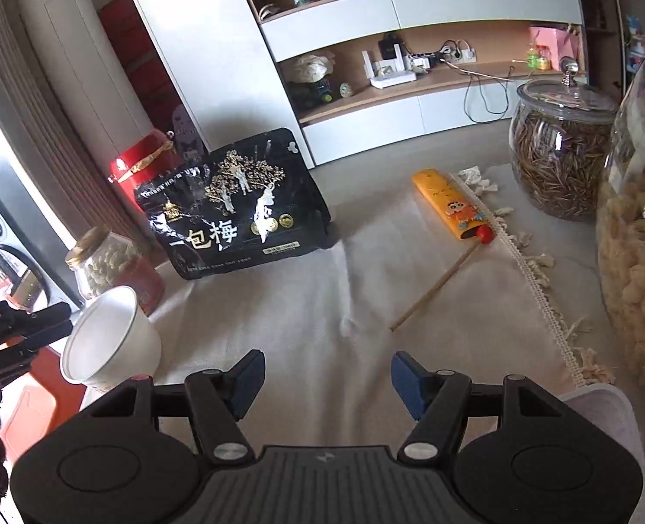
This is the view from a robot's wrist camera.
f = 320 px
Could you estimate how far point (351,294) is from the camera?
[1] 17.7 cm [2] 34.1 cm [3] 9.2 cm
[2] 34.1 cm
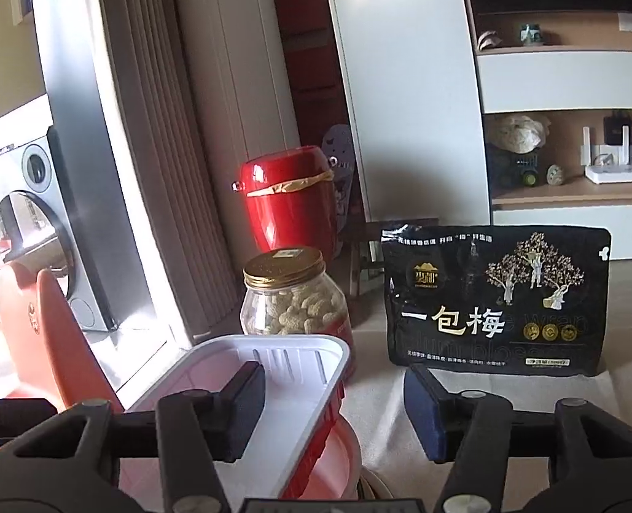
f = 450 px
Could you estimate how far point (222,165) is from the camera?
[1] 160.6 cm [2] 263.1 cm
[1] 160.6 cm
